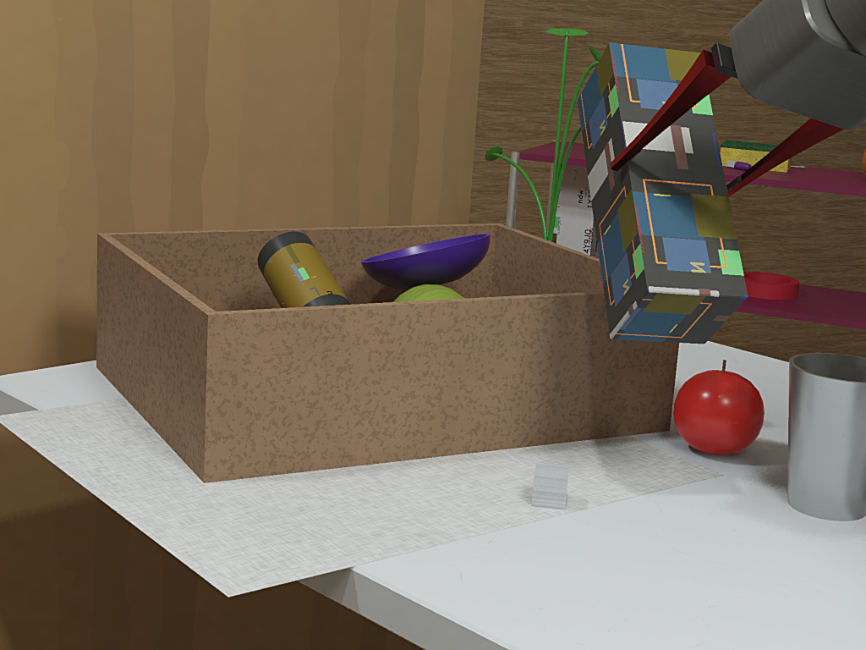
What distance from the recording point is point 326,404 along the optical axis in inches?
38.63

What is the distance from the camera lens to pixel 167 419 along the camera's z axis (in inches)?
40.27

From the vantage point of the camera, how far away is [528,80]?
12.851 feet

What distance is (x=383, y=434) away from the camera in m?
1.01

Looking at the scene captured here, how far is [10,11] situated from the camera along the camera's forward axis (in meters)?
1.22

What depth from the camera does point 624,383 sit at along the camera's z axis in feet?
3.61

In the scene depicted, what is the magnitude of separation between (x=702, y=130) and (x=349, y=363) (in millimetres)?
295

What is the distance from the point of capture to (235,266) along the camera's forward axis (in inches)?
48.68

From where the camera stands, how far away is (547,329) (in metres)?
1.05

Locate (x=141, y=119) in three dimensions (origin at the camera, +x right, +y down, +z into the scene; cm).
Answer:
(-28.4, -20.0, 133.6)

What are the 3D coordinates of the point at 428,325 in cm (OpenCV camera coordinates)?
(-0.3, 0.0, 100.4)

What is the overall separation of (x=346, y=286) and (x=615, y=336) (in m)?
0.43

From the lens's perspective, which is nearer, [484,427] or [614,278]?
[614,278]

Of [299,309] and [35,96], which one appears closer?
[299,309]

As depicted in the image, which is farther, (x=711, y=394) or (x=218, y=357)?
(x=711, y=394)

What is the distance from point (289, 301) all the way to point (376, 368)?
153 mm

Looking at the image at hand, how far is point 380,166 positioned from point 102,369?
496 mm
